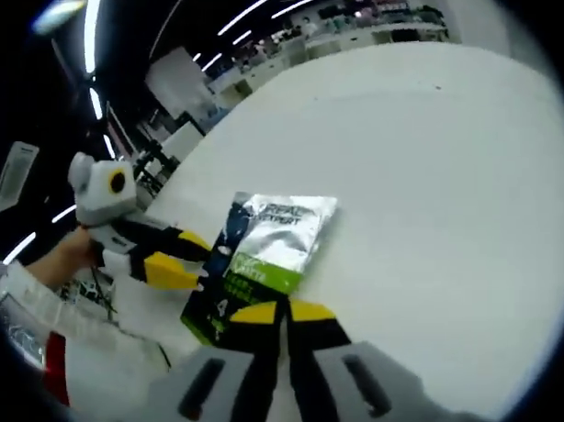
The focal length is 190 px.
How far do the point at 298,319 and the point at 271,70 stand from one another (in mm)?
2765

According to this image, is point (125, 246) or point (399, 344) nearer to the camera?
point (399, 344)

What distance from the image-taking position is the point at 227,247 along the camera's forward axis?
0.18 metres

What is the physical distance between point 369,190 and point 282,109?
31.0 cm

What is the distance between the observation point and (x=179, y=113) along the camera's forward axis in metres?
3.57

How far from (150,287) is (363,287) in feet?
1.01

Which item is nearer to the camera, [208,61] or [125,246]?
[125,246]

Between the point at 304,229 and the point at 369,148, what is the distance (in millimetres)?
105

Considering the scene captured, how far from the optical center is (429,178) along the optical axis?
11.6cm

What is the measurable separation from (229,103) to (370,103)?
363.0 centimetres

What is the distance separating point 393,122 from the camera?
17.4 cm

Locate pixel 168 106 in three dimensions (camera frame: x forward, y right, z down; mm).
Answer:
(3466, -2669, -2458)

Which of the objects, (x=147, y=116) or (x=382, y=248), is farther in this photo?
(x=147, y=116)

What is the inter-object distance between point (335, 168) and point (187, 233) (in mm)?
169

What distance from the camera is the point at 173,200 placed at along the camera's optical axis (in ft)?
1.31

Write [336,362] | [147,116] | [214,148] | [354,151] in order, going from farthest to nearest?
[147,116] → [214,148] → [354,151] → [336,362]

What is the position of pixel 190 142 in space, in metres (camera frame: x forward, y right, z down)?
(1.823, -0.987, -0.741)

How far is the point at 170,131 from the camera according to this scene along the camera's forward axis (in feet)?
12.51

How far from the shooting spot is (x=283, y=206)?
0.18 m

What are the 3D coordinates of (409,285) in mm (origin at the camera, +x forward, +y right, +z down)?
(87, 73, 43)

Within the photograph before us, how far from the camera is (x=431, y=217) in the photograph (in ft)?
0.33

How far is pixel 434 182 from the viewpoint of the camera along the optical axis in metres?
0.11

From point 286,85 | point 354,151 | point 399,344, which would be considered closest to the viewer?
point 399,344
